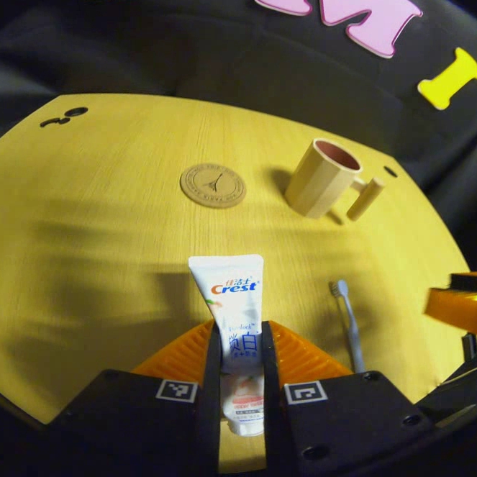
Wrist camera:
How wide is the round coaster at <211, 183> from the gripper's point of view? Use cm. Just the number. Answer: 9.4
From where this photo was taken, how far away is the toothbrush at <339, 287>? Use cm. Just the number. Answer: 25.5
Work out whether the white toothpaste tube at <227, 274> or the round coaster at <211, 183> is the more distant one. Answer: round coaster
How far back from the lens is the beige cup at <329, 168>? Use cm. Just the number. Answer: 26.6
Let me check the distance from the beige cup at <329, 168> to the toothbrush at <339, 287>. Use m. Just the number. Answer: 0.167
